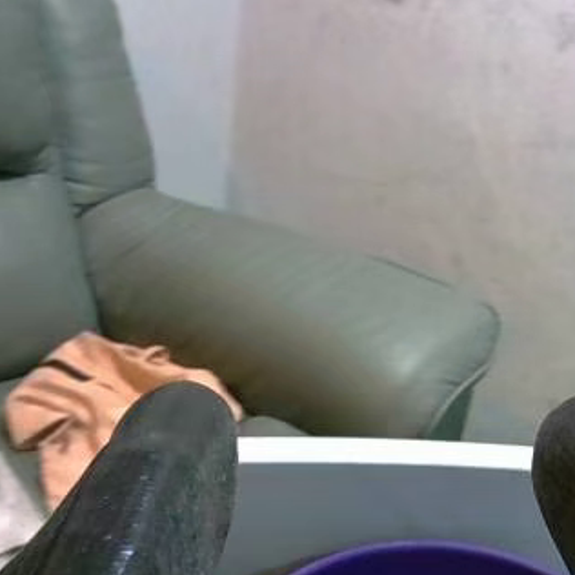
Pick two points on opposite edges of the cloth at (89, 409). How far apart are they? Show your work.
Actual span: about 19.6 cm
Edge pixels: (13, 446), (182, 365)
Span in pixels = sqrt((182 - 13)^2 + (446 - 365)^2) = 187 px
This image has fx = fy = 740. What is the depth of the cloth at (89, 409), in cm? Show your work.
Distance from the camera = focal length * actual span / span in pixels = 740 * 19.6 / 187 = 77.6 cm
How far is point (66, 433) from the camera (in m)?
0.75
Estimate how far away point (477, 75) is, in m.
1.11
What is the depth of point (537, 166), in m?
1.08
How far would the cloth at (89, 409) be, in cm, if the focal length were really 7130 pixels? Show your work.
Distance from the camera = focal length * actual span / span in pixels = 7130 * 19.6 / 187 = 747.3 cm
